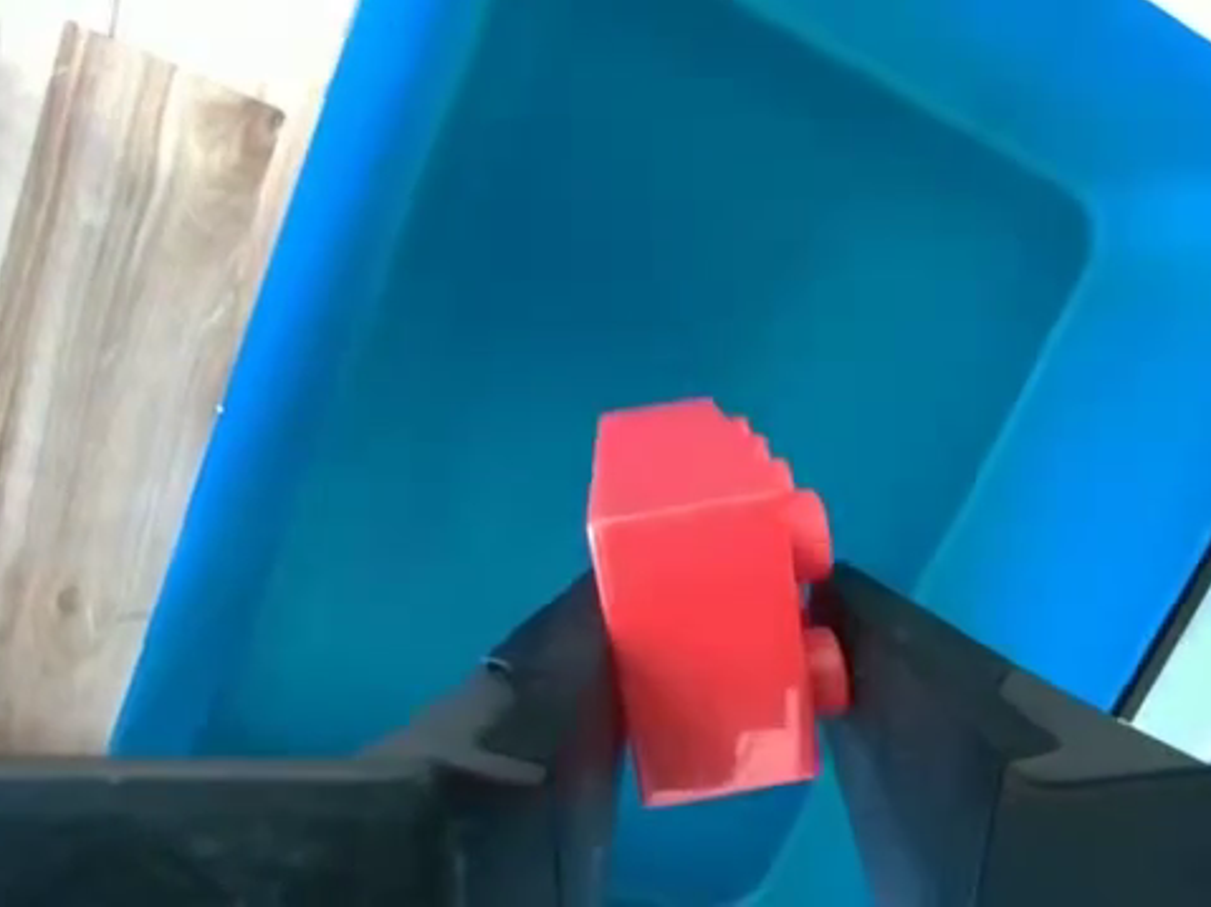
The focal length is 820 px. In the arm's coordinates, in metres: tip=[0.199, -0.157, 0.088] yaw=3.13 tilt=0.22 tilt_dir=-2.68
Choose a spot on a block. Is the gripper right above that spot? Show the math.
Block: at (706, 605)
Spot straight below the gripper: (733, 602)
Error right in the image ≈ -0.010 m
Error up in the image ≈ 0.011 m
Image right, in the arm's axes = (cos(yaw), sin(yaw)) = (cos(3.13), sin(3.13)) = (-1.000, 0.012)
Image up, in the arm's axes = (-sin(yaw), cos(yaw)) = (-0.012, -1.000)
Move = error right · image right + error up · image up = -0.010 · (-1.000, 0.012) + 0.011 · (-0.012, -1.000) = (0.010, -0.011) m
New position = tip + move = (0.199, -0.157) + (0.010, -0.011) = (0.209, -0.168) m
Distance to move = √(0.010² + (-0.011)²) = 0.015 m
Lined up (within 0.02 m)? 0.015 < 0.02, so yes
